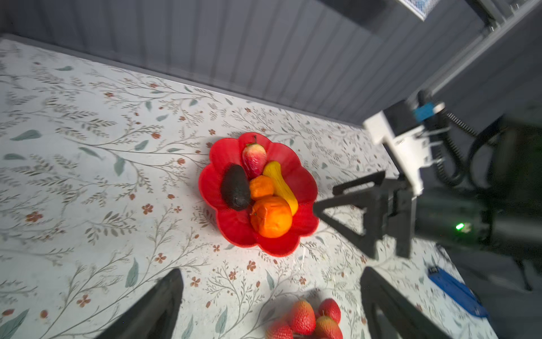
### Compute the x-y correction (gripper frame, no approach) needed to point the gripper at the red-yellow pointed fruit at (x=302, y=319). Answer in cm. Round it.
The alignment correction needed for the red-yellow pointed fruit at (x=302, y=319) in the tool frame is 4 cm to the right and 20 cm down.

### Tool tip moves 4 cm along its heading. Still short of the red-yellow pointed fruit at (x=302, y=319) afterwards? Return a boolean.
True

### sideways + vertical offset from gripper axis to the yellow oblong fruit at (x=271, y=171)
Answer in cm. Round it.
The alignment correction needed for the yellow oblong fruit at (x=271, y=171) in the tool frame is 1 cm to the right and 10 cm down.

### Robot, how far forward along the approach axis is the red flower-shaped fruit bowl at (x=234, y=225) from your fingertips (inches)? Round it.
8 in.

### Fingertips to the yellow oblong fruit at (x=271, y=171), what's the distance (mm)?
About 322 mm straight-line.

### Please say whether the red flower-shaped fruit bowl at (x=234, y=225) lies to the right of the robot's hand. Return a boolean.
False

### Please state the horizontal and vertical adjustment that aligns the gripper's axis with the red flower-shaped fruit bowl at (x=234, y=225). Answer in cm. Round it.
The gripper should go 6 cm to the left and 14 cm down.

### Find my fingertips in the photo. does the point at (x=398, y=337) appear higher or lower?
The point at (x=398, y=337) is lower in the photo.

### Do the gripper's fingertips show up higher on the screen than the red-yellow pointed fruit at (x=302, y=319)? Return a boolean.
True.

